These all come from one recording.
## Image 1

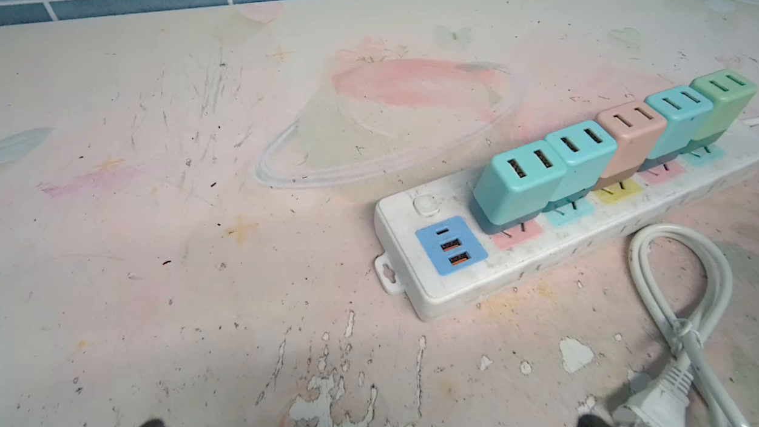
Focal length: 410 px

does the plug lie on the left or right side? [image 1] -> right
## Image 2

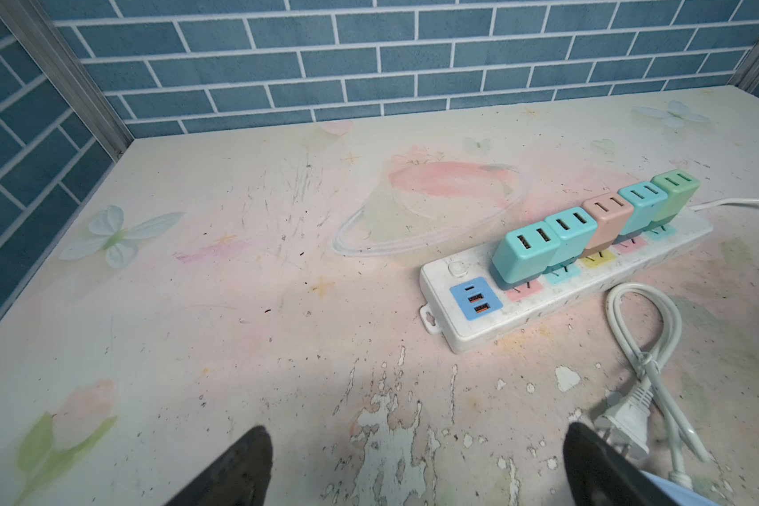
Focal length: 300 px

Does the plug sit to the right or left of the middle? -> right
